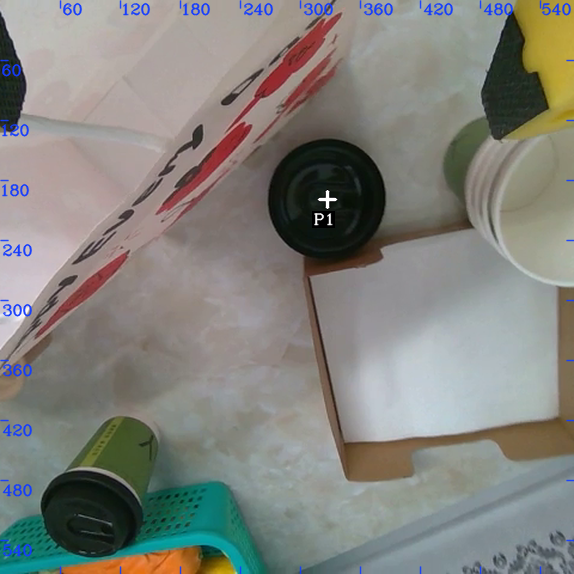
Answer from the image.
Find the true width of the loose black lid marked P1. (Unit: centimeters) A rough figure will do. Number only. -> 9
